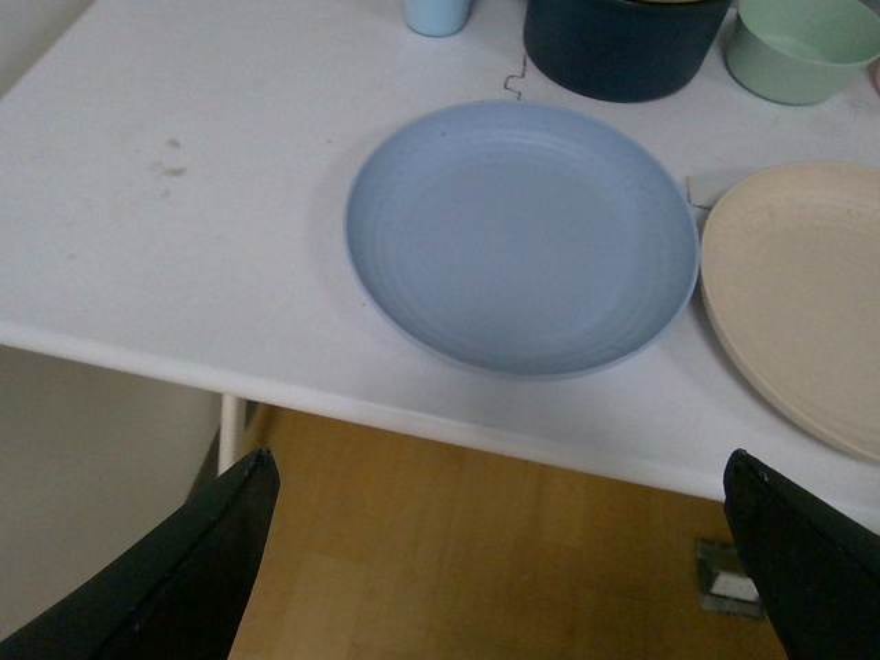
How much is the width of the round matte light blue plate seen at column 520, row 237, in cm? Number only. 21.9
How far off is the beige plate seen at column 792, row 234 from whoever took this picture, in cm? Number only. 37.3
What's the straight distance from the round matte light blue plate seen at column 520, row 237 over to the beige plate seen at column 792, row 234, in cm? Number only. 18.7
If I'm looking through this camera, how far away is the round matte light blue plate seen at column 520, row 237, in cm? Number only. 37.4
